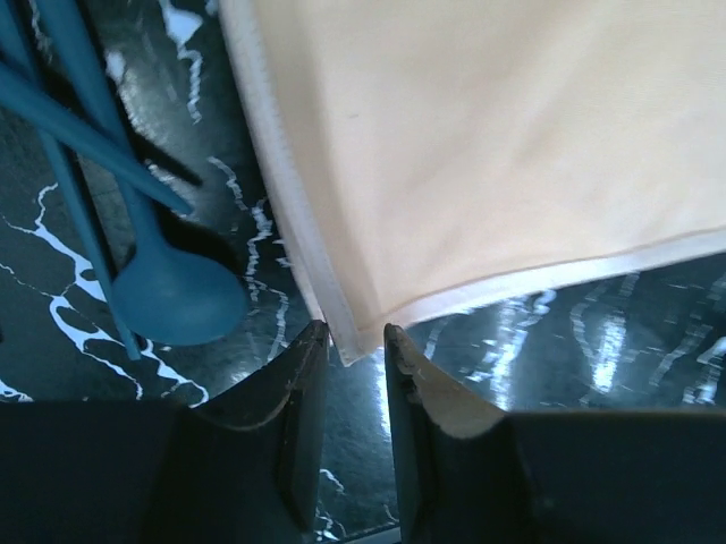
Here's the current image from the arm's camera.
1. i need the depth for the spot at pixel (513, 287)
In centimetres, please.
18.2 cm
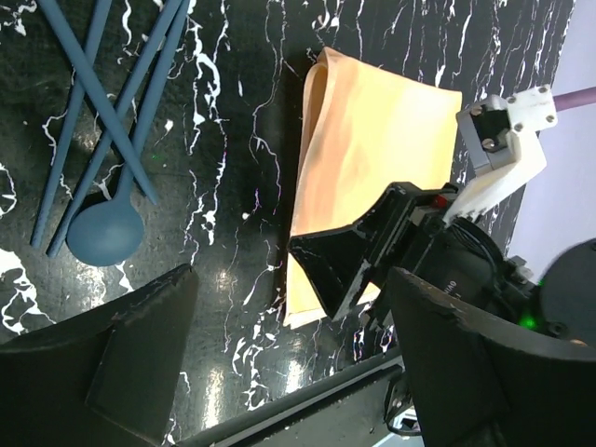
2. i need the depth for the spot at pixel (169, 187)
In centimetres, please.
24.5 cm
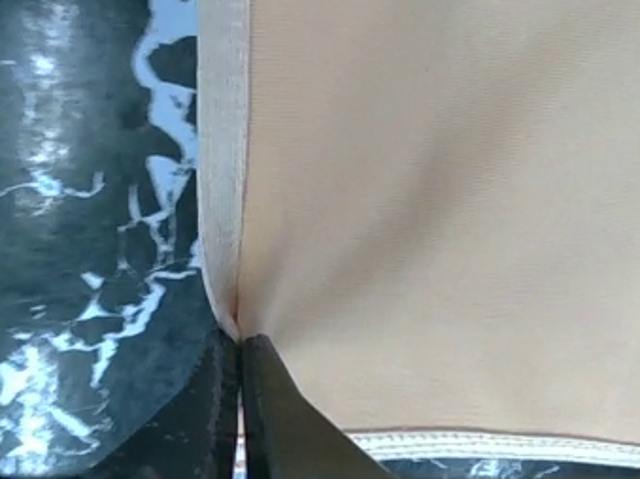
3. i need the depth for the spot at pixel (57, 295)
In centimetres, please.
17.3 cm
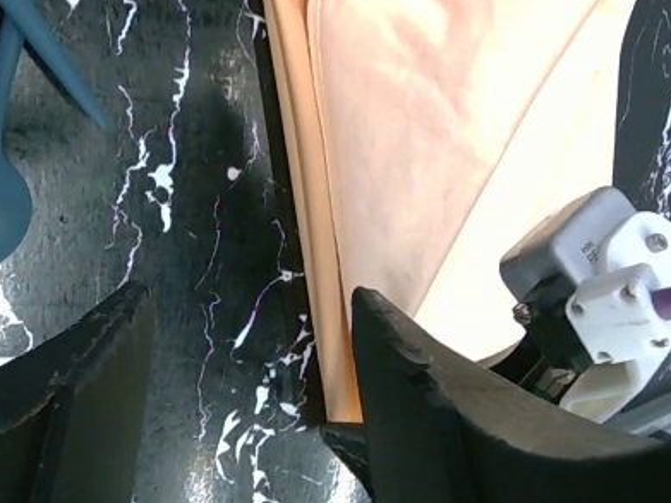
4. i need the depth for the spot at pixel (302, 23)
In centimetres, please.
25.8 cm
